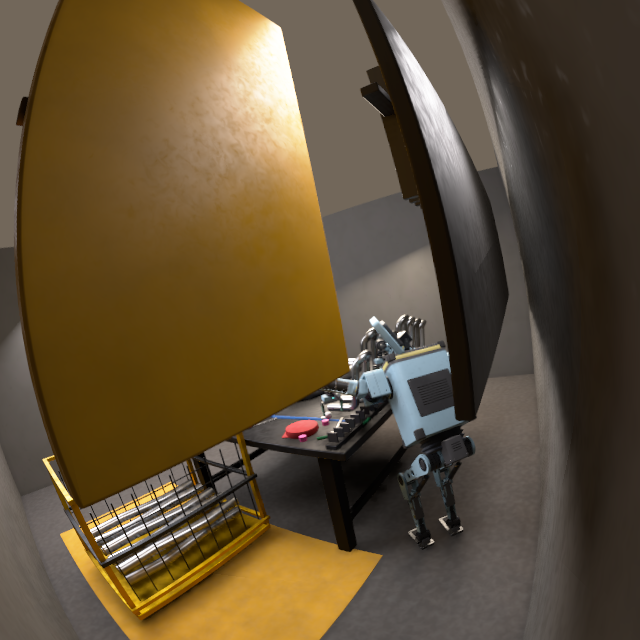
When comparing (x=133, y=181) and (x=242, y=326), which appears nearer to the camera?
(x=133, y=181)

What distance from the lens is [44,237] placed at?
0.416 m

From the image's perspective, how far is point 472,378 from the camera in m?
0.672

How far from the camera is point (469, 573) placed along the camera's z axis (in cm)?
128.9

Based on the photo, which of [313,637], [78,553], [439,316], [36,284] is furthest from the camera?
[439,316]

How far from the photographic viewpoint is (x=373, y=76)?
2.660ft

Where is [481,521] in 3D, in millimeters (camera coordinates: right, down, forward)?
(1033, 1289, 1683)

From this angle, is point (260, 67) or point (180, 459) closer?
point (180, 459)

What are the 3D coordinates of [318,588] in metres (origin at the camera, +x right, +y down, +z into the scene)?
(-0.008, 1.493, 1.430)

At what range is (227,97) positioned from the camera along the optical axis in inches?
31.76

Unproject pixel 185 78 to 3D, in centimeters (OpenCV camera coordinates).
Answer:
(-36.1, -64.9, 67.9)

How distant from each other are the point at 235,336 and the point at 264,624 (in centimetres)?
157.9

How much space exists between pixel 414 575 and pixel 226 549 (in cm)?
113.7

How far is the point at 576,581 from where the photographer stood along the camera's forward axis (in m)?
0.293

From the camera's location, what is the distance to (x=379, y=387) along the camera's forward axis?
1610 mm

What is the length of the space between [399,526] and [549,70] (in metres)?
2.348

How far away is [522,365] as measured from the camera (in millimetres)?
4145

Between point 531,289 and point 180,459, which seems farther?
point 531,289

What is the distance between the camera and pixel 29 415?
9.228 ft

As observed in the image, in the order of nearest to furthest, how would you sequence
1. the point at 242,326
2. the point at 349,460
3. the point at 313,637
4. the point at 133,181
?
the point at 133,181
the point at 242,326
the point at 313,637
the point at 349,460

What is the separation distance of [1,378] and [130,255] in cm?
401.1

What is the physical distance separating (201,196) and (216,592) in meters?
2.056

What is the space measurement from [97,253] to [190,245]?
0.721 ft
